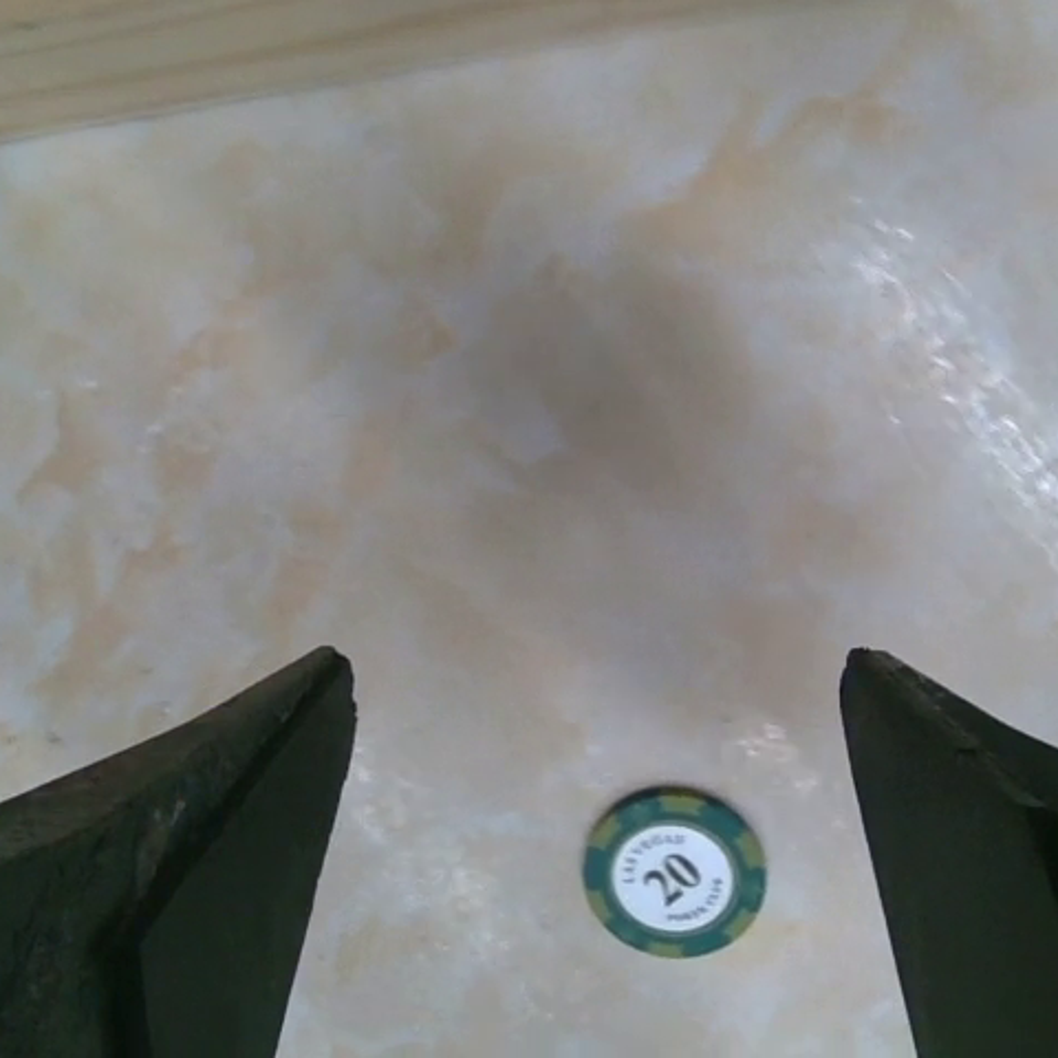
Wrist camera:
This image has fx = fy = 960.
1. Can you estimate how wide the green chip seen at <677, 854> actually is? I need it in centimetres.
Approx. 4.0 centimetres.
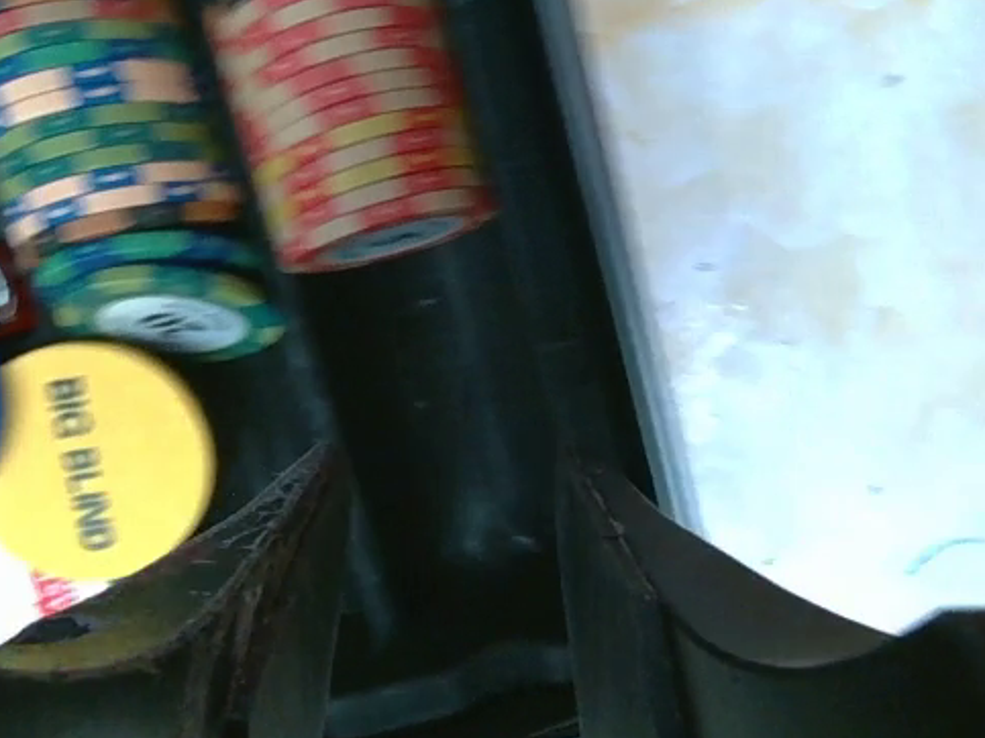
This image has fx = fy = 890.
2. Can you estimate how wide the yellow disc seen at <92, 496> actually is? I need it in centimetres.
Approx. 4.0 centimetres.
